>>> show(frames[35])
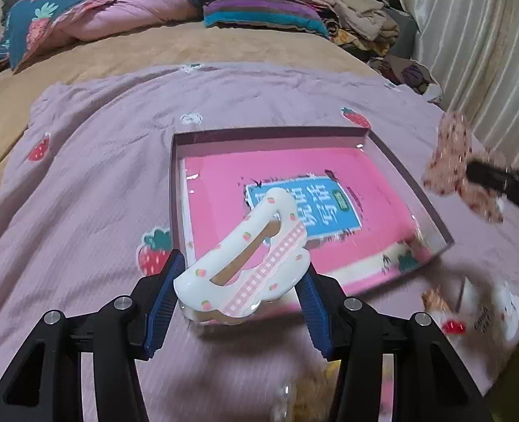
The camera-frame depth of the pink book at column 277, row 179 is 308 millimetres.
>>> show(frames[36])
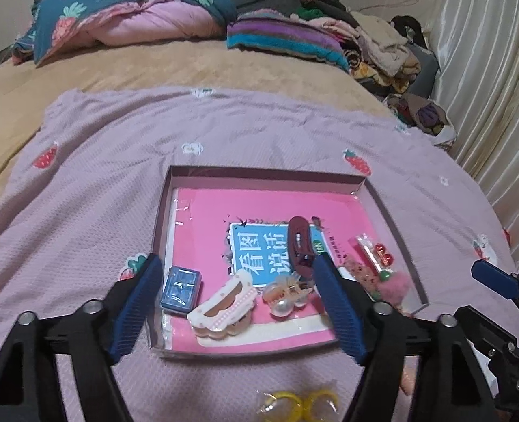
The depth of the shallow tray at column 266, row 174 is 346 millimetres.
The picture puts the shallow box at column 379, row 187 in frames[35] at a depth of 330 millimetres.
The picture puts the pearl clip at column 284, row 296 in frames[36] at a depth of 233 millimetres.
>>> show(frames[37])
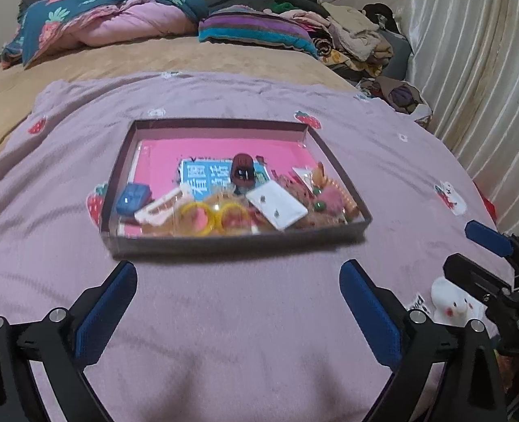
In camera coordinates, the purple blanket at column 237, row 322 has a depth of 212 millimetres.
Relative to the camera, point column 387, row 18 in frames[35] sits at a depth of 1263 millimetres.
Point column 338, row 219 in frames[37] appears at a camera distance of 273 millimetres.
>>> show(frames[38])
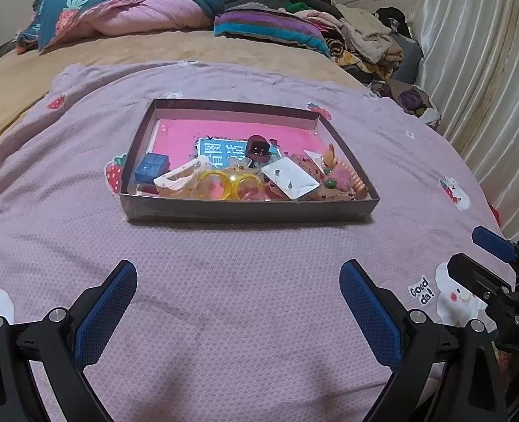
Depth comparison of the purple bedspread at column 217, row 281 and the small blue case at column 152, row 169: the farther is the small blue case.
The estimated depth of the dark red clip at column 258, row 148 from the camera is 306 millimetres.
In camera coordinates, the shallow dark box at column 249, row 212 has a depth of 259 millimetres.
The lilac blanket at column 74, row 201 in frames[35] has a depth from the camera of 224 millimetres.
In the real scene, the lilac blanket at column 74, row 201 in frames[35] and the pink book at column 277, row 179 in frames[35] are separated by 245 millimetres, point to point.
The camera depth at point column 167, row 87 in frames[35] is 403 millimetres.
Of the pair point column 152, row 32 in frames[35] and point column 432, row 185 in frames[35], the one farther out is point column 152, row 32 in frames[35].
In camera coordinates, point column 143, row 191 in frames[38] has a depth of 269 millimetres.
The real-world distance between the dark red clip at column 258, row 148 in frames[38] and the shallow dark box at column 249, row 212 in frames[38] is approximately 93 millimetres.
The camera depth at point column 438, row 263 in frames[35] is 260 millimetres.
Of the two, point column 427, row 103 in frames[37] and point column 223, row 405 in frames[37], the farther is point column 427, row 103 in frames[37].
